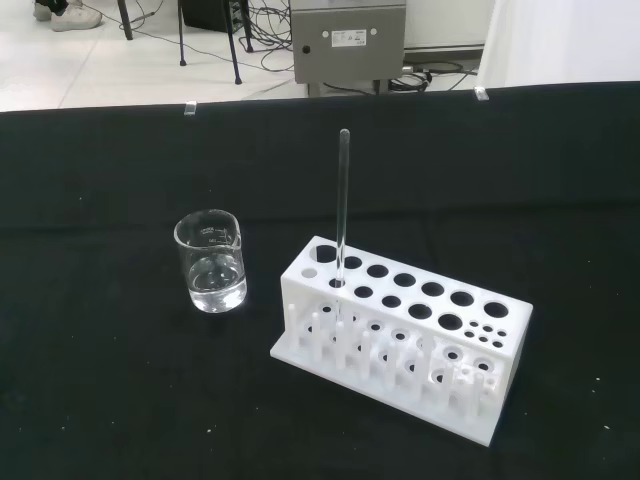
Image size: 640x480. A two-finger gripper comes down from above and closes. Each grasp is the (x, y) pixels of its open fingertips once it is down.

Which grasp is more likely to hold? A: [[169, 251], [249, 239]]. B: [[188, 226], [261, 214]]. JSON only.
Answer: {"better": "A", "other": "slips"}

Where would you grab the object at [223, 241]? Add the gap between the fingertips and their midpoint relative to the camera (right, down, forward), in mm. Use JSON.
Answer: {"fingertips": [[169, 256], [250, 241]], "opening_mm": 88, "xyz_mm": [-122, 9, 660]}

